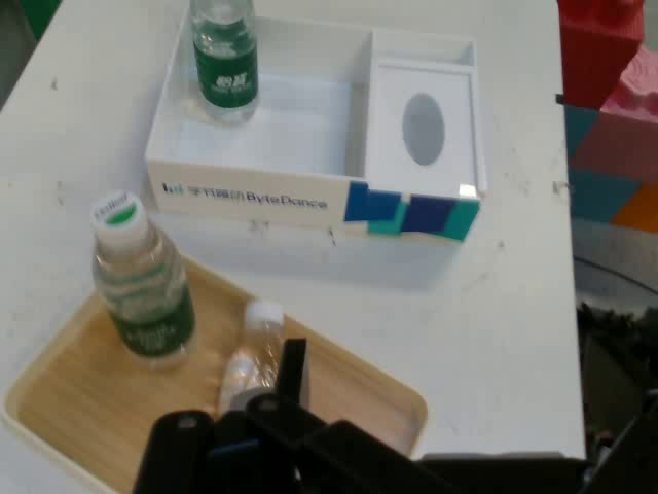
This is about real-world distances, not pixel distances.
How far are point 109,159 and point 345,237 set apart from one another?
0.25m

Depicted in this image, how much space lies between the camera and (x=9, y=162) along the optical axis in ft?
2.04

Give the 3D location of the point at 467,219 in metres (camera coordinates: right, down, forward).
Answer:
(0.127, -0.025, 0.574)

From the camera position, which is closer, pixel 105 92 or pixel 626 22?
pixel 105 92

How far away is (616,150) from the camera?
124.1cm

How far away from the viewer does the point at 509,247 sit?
0.61 meters

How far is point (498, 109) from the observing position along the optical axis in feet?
2.31

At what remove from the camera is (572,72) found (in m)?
1.10

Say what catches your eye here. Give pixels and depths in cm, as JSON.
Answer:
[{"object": "upright bottle", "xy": [139, 287], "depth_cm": 41.2}, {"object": "tray", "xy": [63, 395], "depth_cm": 50.5}, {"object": "box", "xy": [258, 195], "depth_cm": 56.9}]

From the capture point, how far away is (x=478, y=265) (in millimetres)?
598

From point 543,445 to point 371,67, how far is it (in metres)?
0.38

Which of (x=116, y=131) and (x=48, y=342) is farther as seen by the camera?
(x=116, y=131)

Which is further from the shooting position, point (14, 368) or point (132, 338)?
point (14, 368)

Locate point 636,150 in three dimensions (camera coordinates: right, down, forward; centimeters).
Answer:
(60.2, -18.8, 123.1)

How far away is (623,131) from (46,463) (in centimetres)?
112.2

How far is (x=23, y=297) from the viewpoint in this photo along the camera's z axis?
0.55 meters

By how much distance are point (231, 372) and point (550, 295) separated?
0.992 ft

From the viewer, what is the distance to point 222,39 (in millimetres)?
562
